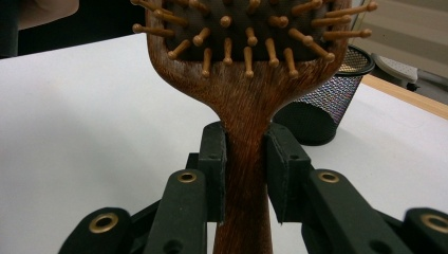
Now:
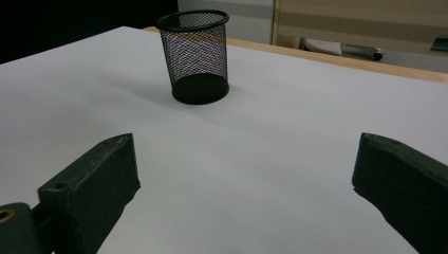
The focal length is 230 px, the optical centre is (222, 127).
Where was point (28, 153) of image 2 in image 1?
[134, 164]
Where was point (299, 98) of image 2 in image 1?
[422, 167]
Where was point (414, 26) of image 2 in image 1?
out of view
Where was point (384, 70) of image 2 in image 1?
out of view
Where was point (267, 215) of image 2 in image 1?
out of view
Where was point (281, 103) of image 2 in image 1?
[400, 167]
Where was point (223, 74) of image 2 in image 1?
[340, 119]
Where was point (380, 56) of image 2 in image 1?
out of view
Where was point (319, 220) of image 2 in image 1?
out of view
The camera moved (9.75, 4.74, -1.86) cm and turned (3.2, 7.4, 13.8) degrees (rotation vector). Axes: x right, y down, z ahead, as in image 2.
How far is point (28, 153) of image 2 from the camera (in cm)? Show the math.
Same point in image 1: (134, 164)
Lens distortion: small
With the camera's turn undone = (134, 164) rotated by (-3.2, -7.4, -13.8) degrees = (111, 205)
Shift in x = 111 − 28 = 83 px
Pixels from centre = 111 − 222 = -111 px
Depth = (focal length × move right − pixels from centre × move ahead) / shift = (230 × 9.75 − (-111) × (-1.86)) / 83 = (2242.5 − 206.46) / 83 = 2036.04 / 83 = 24.5 cm
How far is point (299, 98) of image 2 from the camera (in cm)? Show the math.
Same point in image 1: (422, 167)
Lens distortion: small
With the camera's turn undone = (422, 167) rotated by (-3.2, -7.4, -13.8) degrees = (381, 134)
Shift in x = 381 − 299 = 82 px
Pixels from centre = 381 − 222 = 159 px
Depth = (focal length × move right − pixels from centre × move ahead) / shift = (230 × 9.75 − 159 × (-1.86)) / 82 = (2242.5 − (-295.74)) / 82 = 2538.24 / 82 = 31.0 cm
